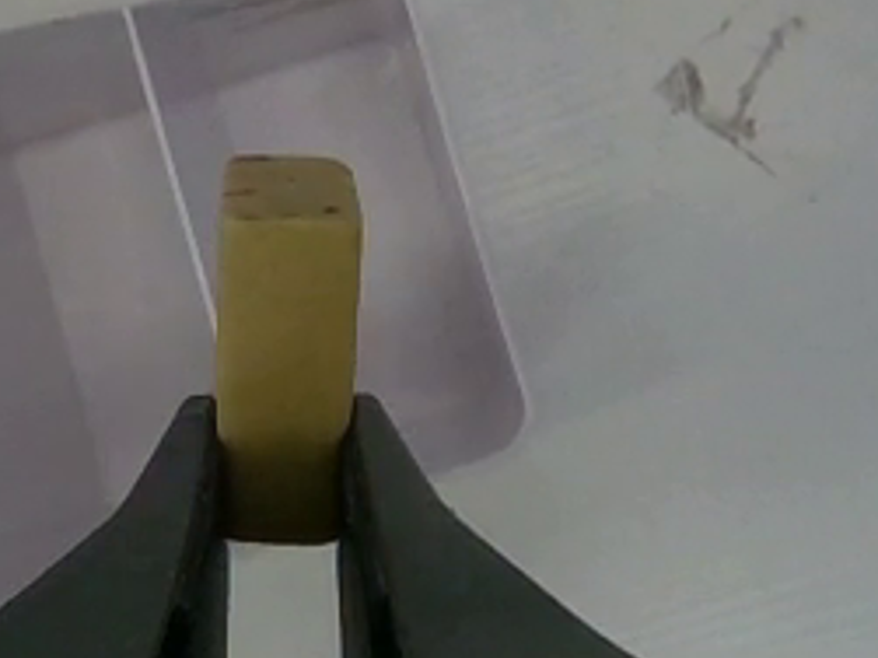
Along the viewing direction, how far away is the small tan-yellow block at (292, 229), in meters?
0.121
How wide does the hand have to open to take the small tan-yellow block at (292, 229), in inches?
0.5
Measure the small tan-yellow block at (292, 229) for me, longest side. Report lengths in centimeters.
3.6
